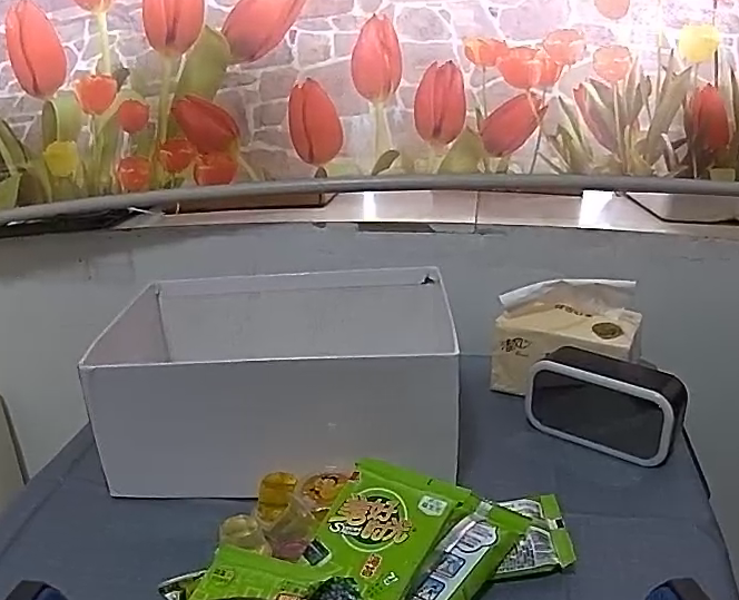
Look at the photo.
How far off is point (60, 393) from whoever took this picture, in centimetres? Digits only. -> 99.4
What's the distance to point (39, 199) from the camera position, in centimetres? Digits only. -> 83.1
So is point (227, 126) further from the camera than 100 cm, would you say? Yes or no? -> No.
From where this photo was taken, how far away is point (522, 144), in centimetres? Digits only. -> 76.7
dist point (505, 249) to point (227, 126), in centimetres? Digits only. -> 35.9
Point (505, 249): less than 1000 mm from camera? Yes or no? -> Yes.
